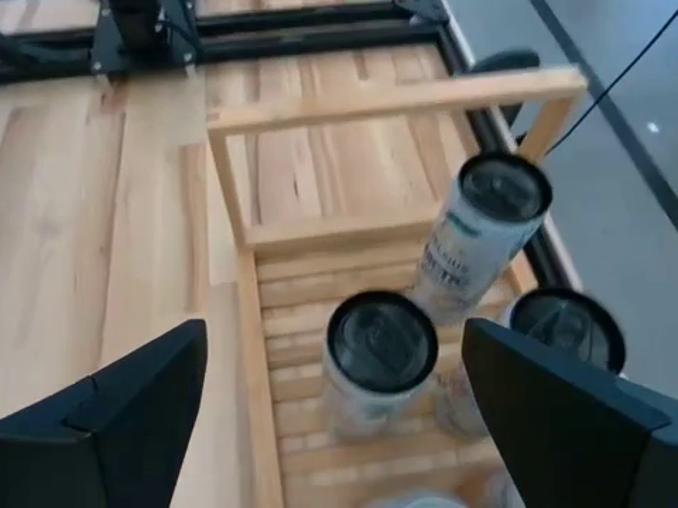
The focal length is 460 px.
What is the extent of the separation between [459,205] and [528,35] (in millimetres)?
1993

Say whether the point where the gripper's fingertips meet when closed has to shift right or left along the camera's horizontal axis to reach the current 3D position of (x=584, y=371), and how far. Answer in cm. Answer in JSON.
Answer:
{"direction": "right", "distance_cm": 4.0}

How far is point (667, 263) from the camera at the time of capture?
139.9 cm

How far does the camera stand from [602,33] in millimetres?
1967

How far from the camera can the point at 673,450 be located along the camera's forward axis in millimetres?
57

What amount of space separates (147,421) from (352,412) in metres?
0.187

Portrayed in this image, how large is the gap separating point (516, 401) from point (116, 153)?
501 mm

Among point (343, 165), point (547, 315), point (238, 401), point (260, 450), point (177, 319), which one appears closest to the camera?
point (547, 315)

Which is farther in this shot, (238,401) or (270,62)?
(270,62)

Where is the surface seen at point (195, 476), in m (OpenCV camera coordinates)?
(-0.107, 0.165, 0.331)

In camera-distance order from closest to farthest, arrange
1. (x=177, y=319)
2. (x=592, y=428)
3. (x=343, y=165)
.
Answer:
(x=592, y=428), (x=177, y=319), (x=343, y=165)

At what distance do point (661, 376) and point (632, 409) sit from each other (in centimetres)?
142.2

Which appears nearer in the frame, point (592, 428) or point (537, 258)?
point (592, 428)

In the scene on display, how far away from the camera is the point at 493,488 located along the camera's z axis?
0.274 metres

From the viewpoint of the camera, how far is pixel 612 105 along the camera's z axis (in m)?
1.710

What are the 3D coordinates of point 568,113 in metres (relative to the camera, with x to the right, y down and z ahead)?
(0.163, -0.100, 0.344)

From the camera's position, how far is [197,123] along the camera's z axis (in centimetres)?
51.0

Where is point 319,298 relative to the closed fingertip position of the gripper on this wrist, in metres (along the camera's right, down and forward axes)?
(-0.018, 0.020, 0.300)

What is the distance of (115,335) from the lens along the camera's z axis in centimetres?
38.1

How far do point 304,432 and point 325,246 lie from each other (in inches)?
6.51

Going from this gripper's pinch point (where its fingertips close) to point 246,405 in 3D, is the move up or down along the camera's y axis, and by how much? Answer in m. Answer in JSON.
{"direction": "down", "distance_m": 0.101}

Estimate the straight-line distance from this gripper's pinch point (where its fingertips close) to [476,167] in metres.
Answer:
0.212

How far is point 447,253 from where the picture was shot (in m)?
0.317

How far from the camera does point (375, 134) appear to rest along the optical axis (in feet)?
1.695

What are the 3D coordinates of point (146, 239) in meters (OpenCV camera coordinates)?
(-0.187, -0.014, 0.431)

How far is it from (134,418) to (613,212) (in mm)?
1657

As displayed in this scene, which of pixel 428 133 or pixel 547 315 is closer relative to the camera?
pixel 547 315
